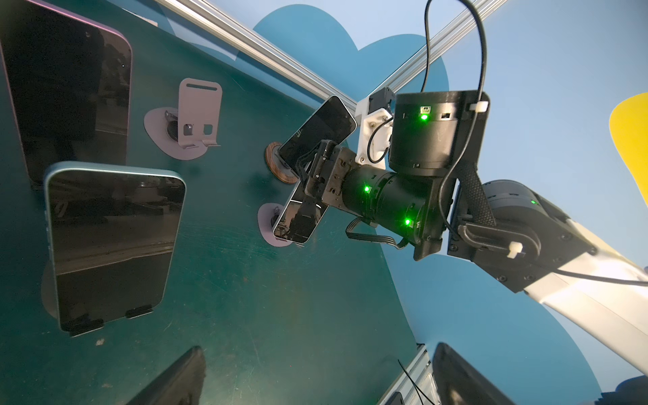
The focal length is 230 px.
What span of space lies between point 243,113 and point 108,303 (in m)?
0.380

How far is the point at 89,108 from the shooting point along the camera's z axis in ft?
0.640

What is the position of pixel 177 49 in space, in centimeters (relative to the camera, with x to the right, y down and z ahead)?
(-24.7, -28.5, 39.5)

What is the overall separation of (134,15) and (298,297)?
505mm

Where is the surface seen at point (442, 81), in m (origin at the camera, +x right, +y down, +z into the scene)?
(0.326, -0.350, 0.595)

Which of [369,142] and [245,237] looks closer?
[369,142]

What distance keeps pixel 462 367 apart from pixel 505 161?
61.9cm

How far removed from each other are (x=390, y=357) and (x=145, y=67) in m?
0.698

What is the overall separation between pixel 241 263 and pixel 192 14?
37.0cm

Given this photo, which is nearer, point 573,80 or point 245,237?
point 245,237

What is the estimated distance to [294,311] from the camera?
15.23 inches

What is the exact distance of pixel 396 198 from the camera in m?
0.214

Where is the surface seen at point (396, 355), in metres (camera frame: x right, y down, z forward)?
(0.189, 0.298, 0.550)

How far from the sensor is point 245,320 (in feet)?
1.067

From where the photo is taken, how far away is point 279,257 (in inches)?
15.85

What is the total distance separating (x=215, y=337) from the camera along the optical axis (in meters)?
0.291

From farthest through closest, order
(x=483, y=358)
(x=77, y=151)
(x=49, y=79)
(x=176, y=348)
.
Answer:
(x=483, y=358), (x=176, y=348), (x=77, y=151), (x=49, y=79)

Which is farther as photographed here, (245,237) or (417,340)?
(417,340)

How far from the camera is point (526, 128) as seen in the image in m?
0.499

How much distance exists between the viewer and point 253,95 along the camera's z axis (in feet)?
1.625

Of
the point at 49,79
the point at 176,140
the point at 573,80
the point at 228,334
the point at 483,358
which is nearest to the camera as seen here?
the point at 49,79

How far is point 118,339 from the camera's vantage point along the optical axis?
9.01 inches

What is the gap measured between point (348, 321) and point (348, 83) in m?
0.577
